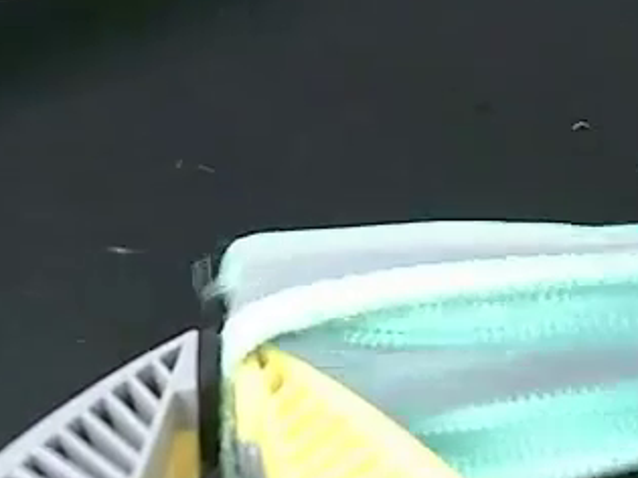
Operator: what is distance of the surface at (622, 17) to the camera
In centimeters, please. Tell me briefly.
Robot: The range from the camera to the surface at (622, 17) is 46.2cm.
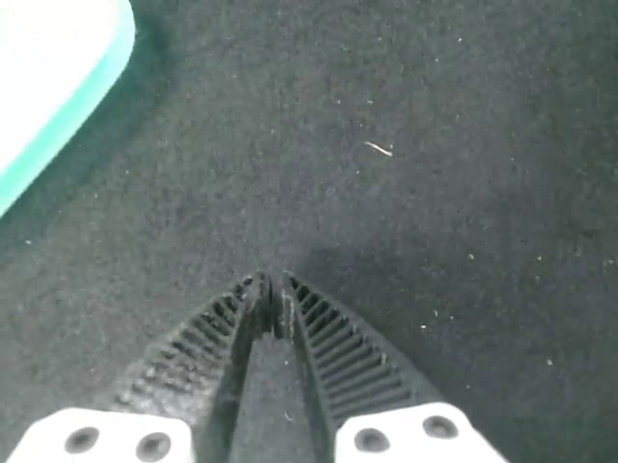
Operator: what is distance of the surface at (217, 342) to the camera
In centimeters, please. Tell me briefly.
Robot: The range from the camera to the surface at (217, 342) is 10.3cm.
